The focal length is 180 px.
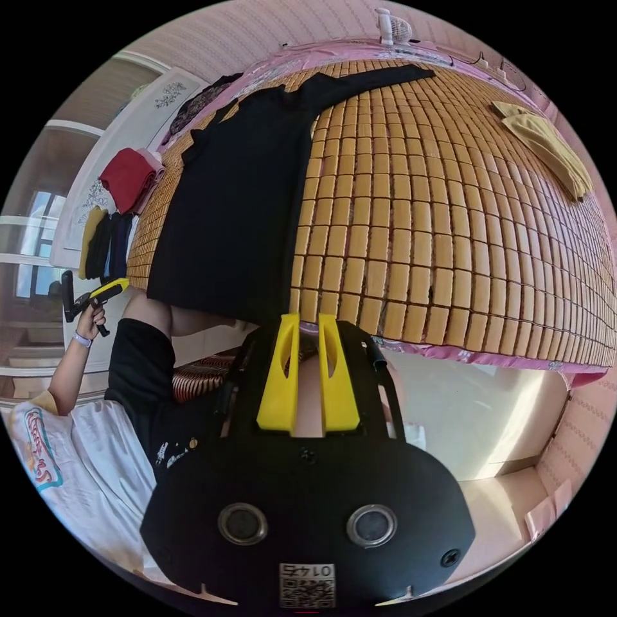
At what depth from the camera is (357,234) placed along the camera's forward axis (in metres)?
0.18

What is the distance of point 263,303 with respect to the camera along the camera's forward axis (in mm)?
226

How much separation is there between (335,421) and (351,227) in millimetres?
191

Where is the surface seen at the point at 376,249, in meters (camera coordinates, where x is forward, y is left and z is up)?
(0.180, -0.073, 0.069)

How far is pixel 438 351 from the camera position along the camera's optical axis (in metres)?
0.15

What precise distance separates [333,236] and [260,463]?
0.20m

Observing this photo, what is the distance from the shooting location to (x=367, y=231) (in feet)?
0.60

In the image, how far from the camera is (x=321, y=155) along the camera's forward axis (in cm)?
20.2

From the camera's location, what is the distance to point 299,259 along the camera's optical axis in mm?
205

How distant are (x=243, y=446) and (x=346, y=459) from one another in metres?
0.03

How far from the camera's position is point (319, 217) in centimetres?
19.8

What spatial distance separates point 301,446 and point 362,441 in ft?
0.06

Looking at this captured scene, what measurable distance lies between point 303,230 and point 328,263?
0.06 meters

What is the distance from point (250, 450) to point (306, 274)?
181 millimetres

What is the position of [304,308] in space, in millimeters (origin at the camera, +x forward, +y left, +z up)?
(202, 5, 6)

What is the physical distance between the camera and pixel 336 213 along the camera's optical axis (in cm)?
19.2

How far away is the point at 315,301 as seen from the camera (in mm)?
198

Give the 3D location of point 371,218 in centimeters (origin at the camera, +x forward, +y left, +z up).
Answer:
(18.2, -7.2, 10.9)
